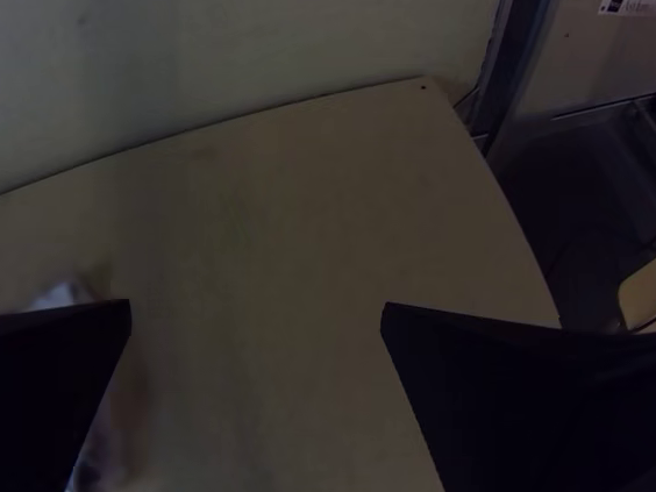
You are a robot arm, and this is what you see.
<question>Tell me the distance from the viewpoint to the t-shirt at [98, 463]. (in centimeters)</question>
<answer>29.5 cm, roughly.</answer>
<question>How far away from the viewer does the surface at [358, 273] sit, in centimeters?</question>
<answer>Depth: 38.1 cm.</answer>
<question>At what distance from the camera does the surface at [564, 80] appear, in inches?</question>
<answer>Its depth is about 23.1 in.</answer>
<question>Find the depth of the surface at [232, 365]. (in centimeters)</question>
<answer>34.3 cm from the camera.</answer>
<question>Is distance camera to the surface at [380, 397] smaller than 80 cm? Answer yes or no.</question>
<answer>Yes</answer>
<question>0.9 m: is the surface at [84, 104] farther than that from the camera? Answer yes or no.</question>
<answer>No</answer>
